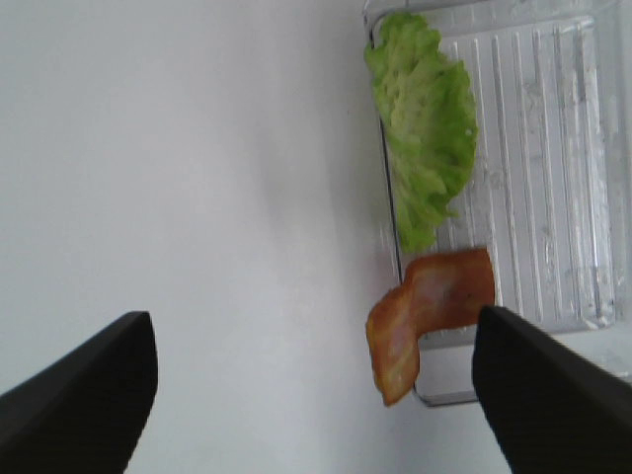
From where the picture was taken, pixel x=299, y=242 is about 286 mm away.
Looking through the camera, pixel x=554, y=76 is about 268 mm away.
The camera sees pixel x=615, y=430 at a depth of 70 mm.
